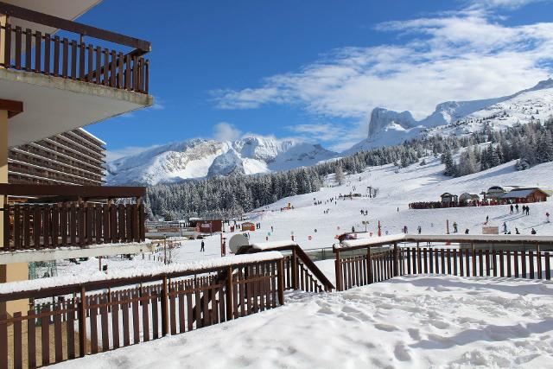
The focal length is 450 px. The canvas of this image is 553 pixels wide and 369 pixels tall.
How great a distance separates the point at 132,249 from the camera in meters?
8.34

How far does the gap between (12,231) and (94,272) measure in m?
2.48

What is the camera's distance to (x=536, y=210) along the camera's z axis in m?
58.5

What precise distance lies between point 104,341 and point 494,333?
6001 millimetres

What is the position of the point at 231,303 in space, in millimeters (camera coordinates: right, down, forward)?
(-847, 2227, 8469)

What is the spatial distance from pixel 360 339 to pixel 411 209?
7170cm

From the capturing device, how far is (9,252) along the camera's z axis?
7227 millimetres

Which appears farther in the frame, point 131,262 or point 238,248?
point 131,262

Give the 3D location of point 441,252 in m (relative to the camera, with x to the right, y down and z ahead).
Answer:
(5.09, 2.10, 13.94)

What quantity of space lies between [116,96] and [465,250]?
34.9 ft

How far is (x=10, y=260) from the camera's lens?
23.7 ft

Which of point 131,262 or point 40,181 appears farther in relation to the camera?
point 131,262

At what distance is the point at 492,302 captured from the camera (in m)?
9.48

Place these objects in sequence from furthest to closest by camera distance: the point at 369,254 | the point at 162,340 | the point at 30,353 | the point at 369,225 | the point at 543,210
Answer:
the point at 369,225, the point at 543,210, the point at 369,254, the point at 162,340, the point at 30,353

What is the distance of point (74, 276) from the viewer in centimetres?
643

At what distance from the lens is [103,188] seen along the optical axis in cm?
780

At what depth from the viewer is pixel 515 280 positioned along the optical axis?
1217 centimetres

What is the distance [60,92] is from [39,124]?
2793 mm

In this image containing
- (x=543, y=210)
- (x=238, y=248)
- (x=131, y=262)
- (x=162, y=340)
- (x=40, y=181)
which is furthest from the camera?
(x=543, y=210)

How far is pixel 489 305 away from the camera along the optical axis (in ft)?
30.3

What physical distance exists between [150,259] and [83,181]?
33.2 ft

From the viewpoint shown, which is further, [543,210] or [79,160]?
[543,210]

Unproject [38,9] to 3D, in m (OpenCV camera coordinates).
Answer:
(-5.70, -4.18, 10.86)
